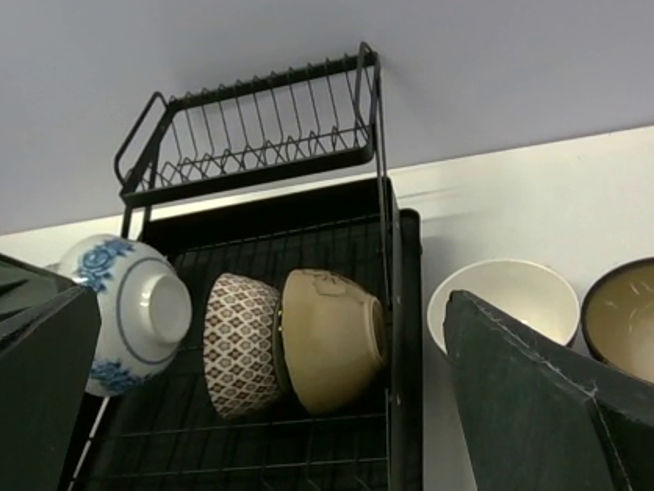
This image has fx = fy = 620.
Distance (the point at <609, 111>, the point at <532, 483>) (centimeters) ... 69.1
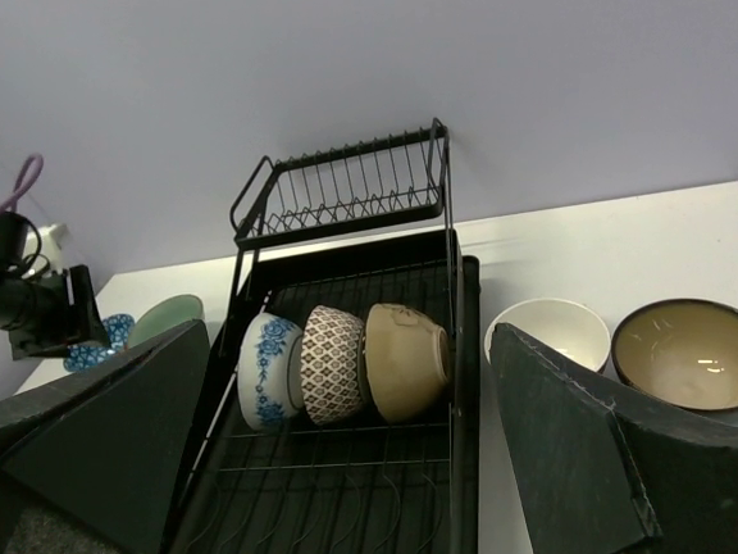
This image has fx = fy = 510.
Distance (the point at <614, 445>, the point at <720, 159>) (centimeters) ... 72.4
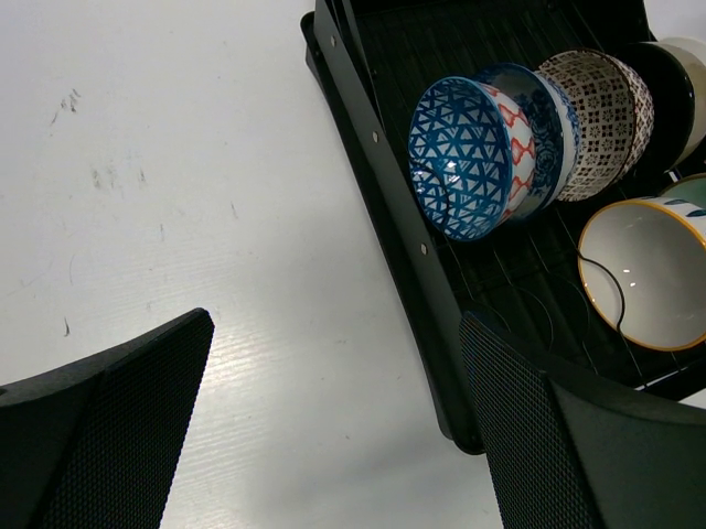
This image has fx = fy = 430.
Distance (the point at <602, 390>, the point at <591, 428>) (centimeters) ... 1.6
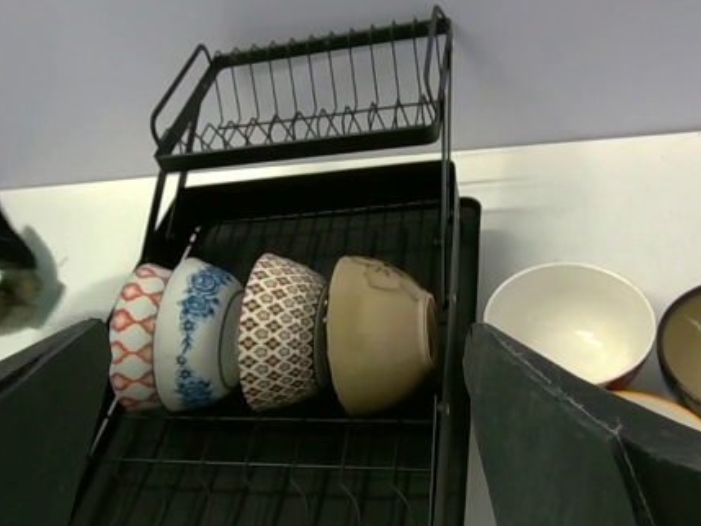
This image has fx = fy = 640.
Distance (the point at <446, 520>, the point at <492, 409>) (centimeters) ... 29.1
